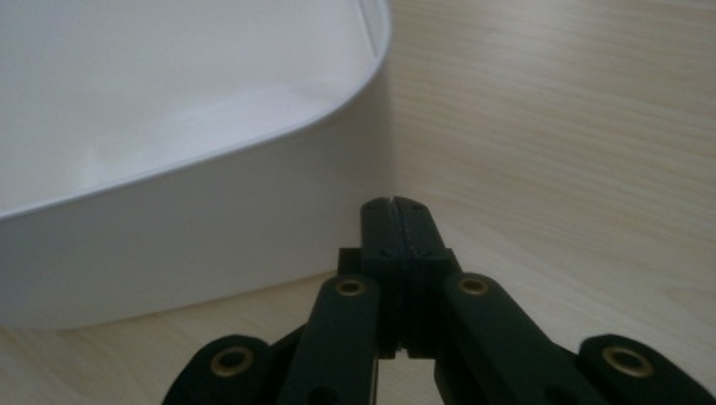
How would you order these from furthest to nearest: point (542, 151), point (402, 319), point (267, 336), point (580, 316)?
point (542, 151) → point (267, 336) → point (580, 316) → point (402, 319)

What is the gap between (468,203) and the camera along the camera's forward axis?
23.7cm

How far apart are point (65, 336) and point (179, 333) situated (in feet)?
0.27

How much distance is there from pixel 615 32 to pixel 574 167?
5.01 inches

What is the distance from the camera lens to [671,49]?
262mm

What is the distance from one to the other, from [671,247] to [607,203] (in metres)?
0.04

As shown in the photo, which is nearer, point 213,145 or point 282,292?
point 282,292

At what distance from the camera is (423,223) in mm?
94

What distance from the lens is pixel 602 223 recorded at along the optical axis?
21.8 centimetres

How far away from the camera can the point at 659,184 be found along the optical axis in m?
0.22

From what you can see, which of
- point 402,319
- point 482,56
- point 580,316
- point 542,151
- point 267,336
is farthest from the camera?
point 482,56

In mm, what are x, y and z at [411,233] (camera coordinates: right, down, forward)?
(13, 8, 88)

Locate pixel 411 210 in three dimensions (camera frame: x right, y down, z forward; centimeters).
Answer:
(1.5, 0.2, 10.5)

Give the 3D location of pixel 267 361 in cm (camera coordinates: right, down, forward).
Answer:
(-1.4, 2.5, 5.7)

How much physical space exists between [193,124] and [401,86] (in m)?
0.17

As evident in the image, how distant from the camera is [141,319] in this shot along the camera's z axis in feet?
0.78

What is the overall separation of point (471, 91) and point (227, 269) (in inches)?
8.32

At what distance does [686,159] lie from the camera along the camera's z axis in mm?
226

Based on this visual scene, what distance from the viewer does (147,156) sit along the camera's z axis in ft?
0.97

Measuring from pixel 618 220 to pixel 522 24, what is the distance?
0.17 m

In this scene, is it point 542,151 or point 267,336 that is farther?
point 542,151

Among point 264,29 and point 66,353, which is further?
point 264,29

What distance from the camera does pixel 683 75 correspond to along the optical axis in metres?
0.25
